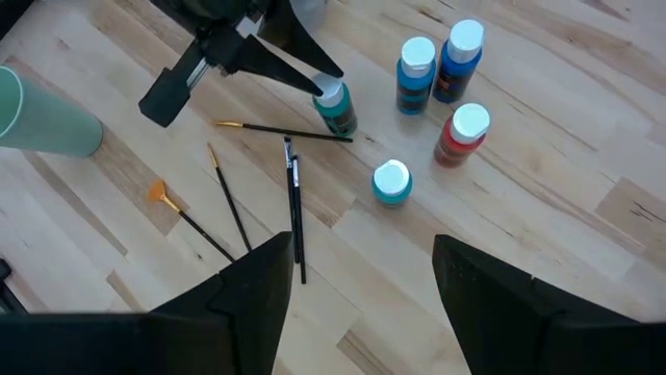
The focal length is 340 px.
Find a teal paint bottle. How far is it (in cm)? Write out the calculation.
Position in the image: (335, 109)
Edge pixels: (317, 109), (351, 100)
Span in the image = √((351 - 317)² + (109 - 100)²) = 35 px
Actual span ≈ 3.1 cm
Distance from the camera = focal length × actual span / span in the image = 340 × 3.1 / 35 = 30.1 cm
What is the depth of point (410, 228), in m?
0.35
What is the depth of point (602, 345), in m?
0.05
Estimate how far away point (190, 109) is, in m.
0.42
